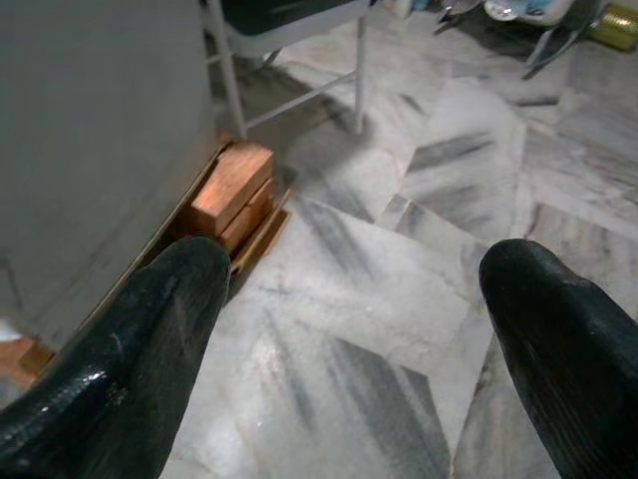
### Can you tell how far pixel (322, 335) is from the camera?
About 82.6 cm

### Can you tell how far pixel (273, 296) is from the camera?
About 85.8 cm

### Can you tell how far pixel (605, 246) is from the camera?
About 105.6 cm

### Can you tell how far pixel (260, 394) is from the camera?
About 74.6 cm

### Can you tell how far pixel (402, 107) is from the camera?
About 127.8 cm

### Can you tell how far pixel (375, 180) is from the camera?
About 108.4 cm

